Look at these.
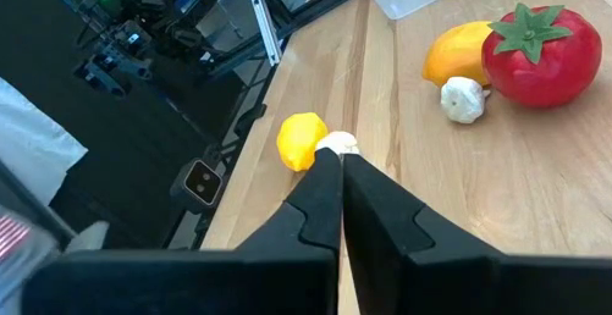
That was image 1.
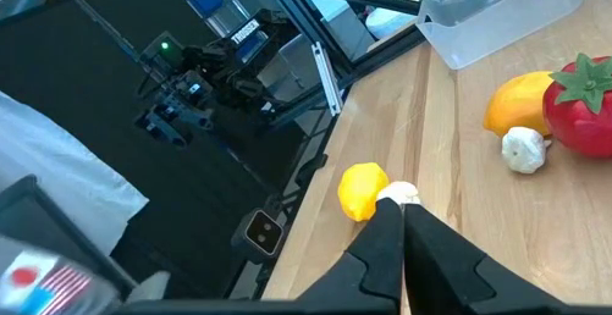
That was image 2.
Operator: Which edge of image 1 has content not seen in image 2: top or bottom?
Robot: bottom
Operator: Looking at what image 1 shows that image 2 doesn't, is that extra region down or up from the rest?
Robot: down
